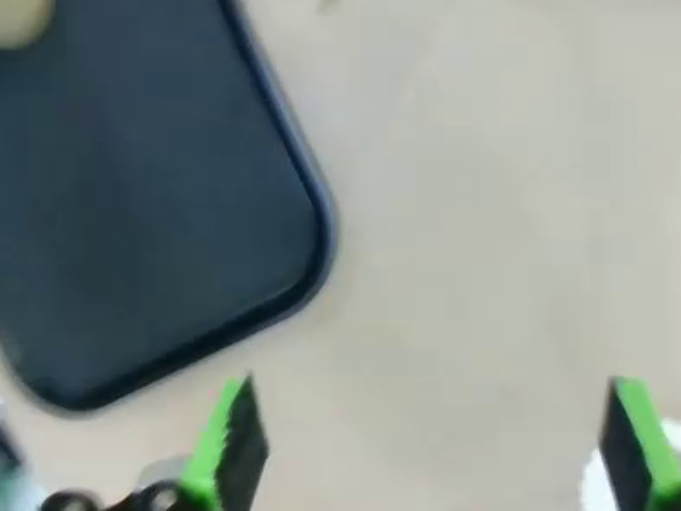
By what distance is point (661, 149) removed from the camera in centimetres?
36.9

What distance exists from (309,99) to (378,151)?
0.05m

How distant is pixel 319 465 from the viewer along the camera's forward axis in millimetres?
412

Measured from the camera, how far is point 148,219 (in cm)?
39.8

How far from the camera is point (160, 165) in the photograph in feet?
1.29

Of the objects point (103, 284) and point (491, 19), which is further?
point (103, 284)

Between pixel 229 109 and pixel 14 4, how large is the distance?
0.16m

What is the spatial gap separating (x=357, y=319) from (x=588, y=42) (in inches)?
9.18

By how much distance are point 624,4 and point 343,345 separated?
0.29 m

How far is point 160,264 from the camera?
40.2 cm

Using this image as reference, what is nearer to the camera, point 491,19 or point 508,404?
point 491,19

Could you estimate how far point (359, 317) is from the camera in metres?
0.40

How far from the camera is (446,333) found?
395 millimetres

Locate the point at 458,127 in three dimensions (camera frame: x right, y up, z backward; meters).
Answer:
(0.072, 0.080, -0.378)

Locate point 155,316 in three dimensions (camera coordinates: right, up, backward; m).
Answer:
(-0.124, -0.041, -0.406)

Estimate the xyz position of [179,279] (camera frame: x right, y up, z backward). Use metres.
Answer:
(-0.106, -0.016, -0.402)

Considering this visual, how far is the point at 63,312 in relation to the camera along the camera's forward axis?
1.352 ft

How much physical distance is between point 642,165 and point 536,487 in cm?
23.3

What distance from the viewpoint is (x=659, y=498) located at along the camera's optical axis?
90mm

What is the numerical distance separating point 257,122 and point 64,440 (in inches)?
10.74
